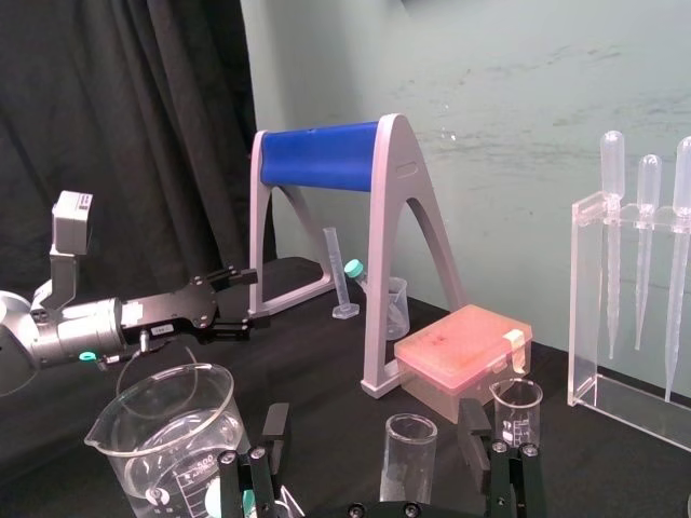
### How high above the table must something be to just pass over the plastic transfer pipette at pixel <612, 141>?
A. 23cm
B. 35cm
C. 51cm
A.

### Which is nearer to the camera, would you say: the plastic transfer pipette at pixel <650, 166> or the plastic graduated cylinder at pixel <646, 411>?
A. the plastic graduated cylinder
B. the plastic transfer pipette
B.

